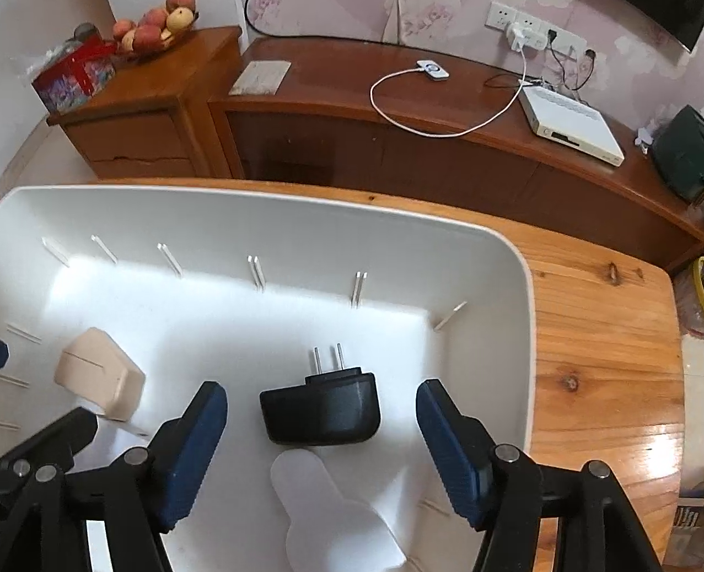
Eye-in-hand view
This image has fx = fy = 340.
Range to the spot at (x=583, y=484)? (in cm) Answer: approximately 6.1 cm
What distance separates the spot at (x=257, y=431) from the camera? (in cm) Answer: approximately 16.9 cm
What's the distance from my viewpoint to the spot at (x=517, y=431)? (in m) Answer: approximately 0.103 m
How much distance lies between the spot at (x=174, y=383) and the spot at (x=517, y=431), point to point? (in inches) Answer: approximately 7.1 in
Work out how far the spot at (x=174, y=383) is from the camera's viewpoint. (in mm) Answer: approximately 176 mm
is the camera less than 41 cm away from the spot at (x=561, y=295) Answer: yes
